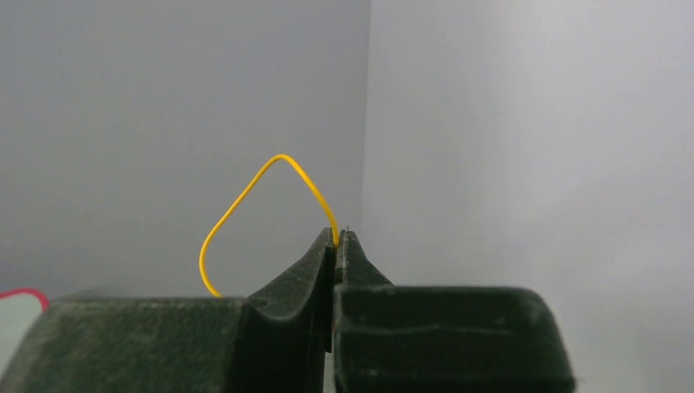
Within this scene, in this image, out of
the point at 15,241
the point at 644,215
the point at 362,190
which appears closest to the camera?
the point at 644,215

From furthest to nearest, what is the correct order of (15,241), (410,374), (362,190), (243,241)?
(362,190) → (243,241) → (15,241) → (410,374)

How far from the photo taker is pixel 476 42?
36.8cm

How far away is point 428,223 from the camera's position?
0.513 meters

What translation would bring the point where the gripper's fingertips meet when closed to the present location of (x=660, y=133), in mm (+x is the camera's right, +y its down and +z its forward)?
(221, -62, 98)

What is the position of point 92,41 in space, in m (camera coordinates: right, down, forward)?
(-0.304, -0.179, 0.410)

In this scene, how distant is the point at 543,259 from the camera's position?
35.5cm

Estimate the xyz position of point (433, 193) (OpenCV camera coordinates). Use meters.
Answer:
(0.110, -0.002, 0.488)

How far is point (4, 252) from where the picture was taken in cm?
45.2

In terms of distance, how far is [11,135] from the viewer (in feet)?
1.340

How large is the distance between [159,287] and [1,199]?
237 mm

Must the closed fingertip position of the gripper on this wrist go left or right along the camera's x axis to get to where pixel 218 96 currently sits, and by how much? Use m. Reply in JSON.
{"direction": "left", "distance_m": 0.183}

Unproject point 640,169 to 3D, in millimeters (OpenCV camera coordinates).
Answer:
(215, -19, 263)

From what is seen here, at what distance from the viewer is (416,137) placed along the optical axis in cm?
49.3

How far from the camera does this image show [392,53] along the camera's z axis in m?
0.503

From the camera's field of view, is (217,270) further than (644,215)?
Yes

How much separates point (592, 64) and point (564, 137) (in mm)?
62

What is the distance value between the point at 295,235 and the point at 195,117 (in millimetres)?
270

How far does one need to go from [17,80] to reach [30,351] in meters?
0.522

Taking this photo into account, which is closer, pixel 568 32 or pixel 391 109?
pixel 568 32

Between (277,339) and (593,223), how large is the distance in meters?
0.335

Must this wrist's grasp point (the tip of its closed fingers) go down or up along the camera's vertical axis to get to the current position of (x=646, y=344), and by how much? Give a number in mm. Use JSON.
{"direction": "down", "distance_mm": 103}

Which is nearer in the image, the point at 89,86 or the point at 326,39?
the point at 89,86

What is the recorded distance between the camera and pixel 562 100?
302 millimetres

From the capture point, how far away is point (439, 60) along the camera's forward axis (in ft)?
1.381

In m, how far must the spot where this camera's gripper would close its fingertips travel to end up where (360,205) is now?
0.547

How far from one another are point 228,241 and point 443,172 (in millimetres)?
370
